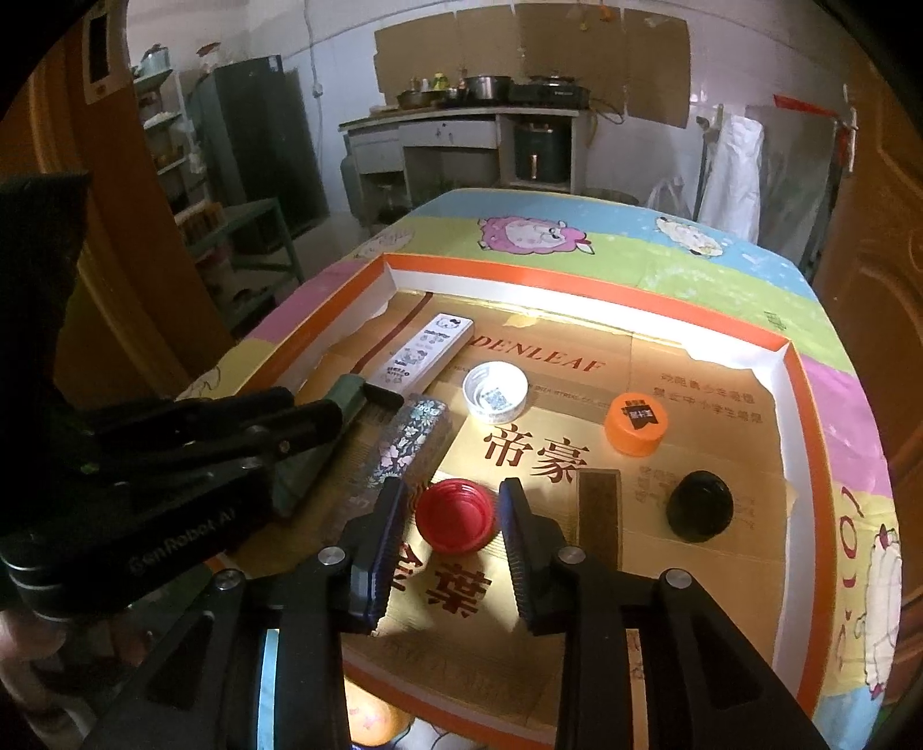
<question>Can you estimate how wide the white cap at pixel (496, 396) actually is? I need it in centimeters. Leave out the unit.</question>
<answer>3.1</answer>
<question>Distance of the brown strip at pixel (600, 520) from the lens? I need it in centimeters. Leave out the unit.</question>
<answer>11.4</answer>
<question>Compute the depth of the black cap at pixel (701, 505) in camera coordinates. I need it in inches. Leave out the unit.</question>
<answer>4.5</answer>
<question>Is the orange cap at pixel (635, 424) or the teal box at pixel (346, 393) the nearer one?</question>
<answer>orange cap</answer>
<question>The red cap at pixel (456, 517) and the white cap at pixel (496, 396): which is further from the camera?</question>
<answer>white cap</answer>
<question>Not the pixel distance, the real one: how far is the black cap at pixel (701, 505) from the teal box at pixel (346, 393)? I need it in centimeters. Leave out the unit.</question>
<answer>17.3</answer>
